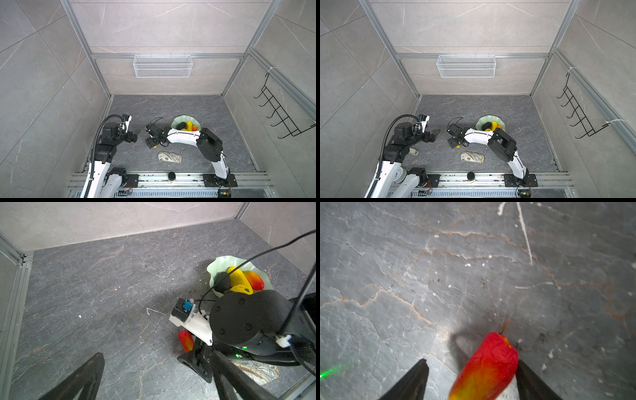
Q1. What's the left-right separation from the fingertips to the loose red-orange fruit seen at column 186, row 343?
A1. right 3.1 in

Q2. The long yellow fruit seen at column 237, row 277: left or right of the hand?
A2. right

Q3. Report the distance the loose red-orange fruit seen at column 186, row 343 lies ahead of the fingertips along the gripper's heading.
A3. about 5.9 in

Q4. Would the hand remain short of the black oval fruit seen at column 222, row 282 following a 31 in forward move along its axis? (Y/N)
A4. N

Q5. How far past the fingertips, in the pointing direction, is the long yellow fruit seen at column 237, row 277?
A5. about 12.5 in

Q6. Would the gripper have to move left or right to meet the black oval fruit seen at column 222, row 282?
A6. right

